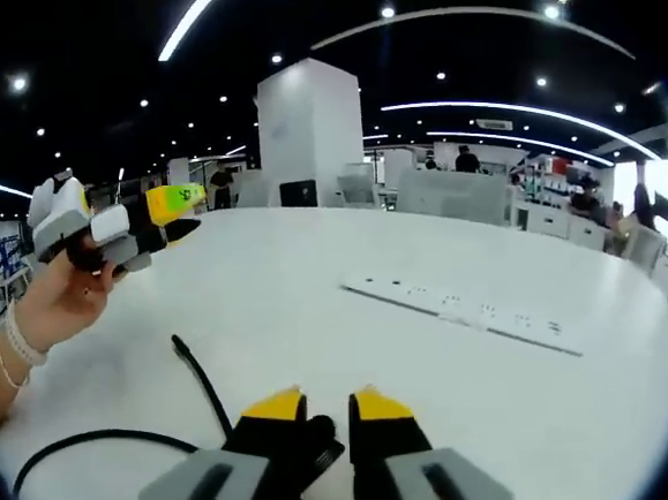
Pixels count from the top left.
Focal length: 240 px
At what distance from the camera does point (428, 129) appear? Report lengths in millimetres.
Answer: 5013 mm
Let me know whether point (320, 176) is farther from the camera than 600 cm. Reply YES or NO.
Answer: NO
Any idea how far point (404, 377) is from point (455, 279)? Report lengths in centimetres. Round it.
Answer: 19 cm
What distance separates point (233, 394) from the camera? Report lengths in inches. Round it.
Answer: 5 in
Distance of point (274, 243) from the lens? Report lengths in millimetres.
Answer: 535 mm
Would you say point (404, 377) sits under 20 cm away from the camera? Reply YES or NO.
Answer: YES
